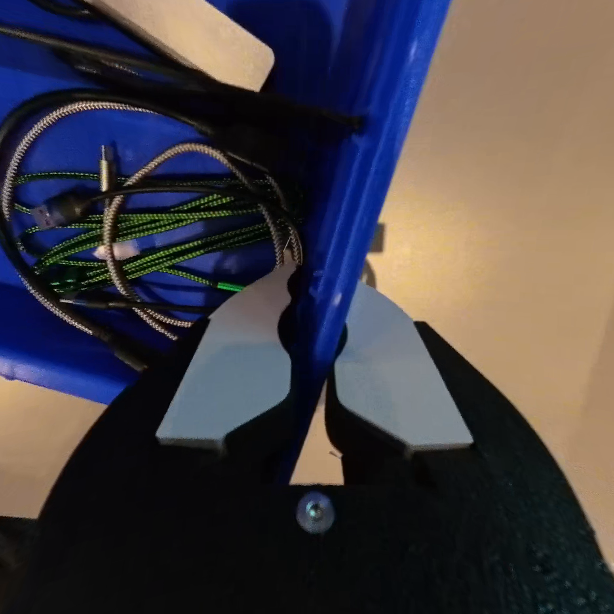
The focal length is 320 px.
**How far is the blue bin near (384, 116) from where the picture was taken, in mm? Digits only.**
69

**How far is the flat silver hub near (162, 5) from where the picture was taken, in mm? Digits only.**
125

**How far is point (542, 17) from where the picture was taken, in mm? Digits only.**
126

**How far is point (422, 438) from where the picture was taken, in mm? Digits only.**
66

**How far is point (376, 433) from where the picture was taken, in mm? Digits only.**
67

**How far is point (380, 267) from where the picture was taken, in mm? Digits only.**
174

